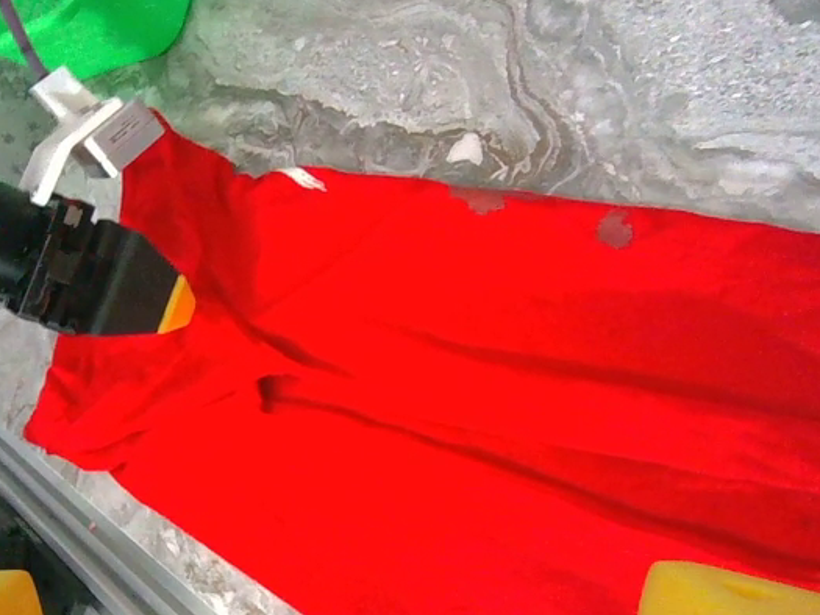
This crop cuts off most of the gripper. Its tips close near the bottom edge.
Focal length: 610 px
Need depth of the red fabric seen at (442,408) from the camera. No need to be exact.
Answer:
289 mm
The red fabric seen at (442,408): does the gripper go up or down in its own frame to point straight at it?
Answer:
down
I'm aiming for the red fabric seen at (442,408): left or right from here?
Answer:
right
